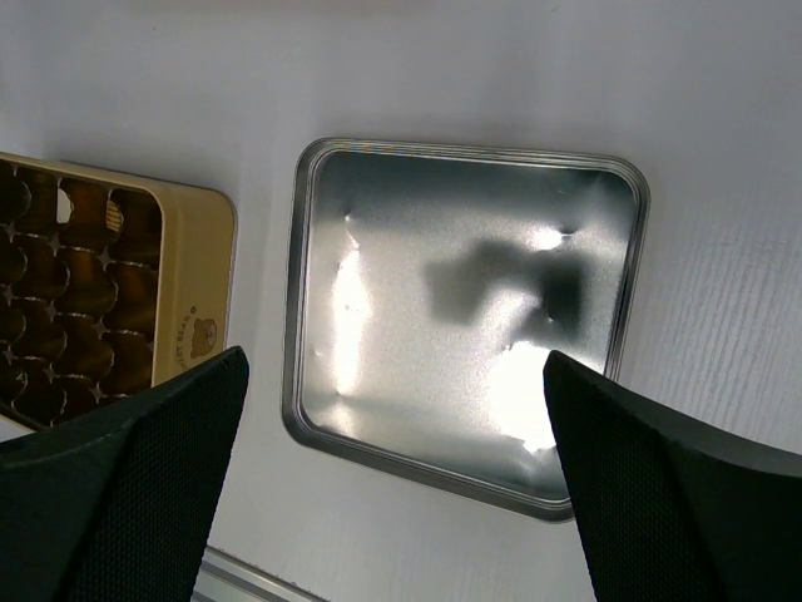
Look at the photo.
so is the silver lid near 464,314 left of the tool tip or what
No.

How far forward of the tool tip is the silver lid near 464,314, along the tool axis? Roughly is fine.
8 cm.

